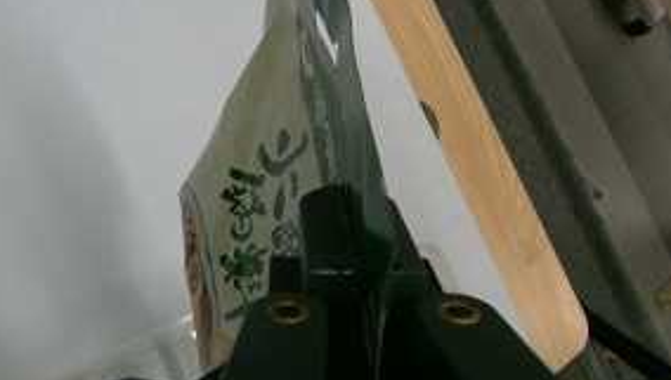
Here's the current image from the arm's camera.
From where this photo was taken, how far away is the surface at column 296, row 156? Around 12.6 cm
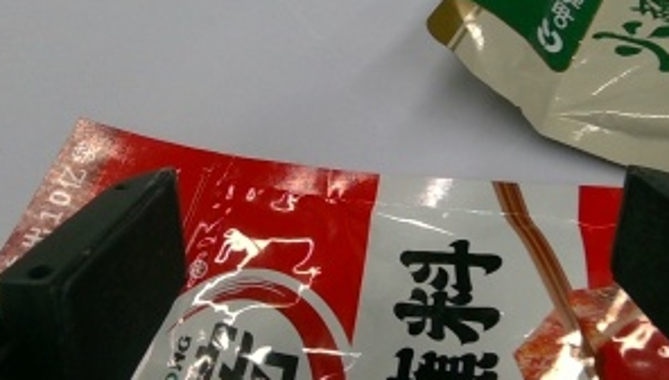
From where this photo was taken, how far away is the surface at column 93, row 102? Around 20.0 cm
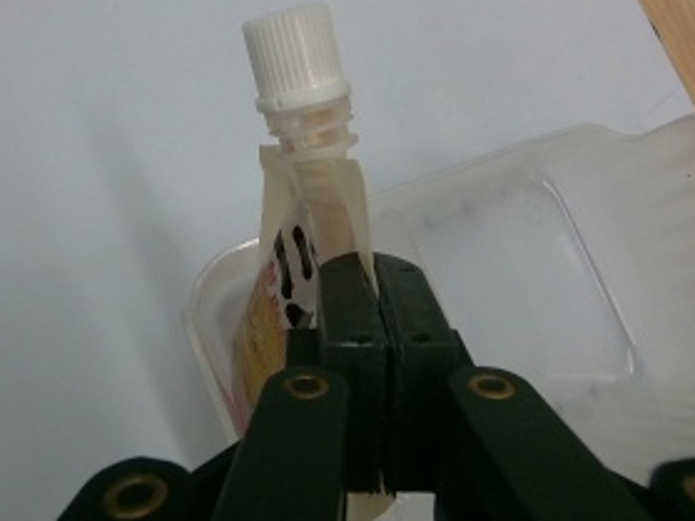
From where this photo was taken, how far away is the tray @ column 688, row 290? Around 27.4 cm
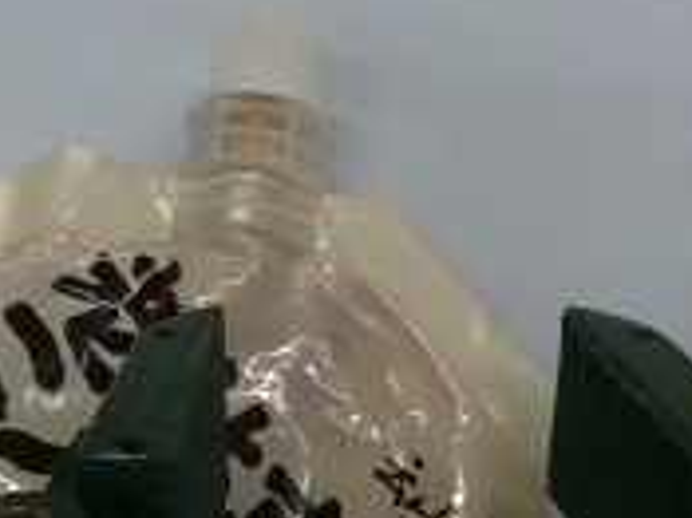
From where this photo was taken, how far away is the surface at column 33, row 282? Around 11.1 cm
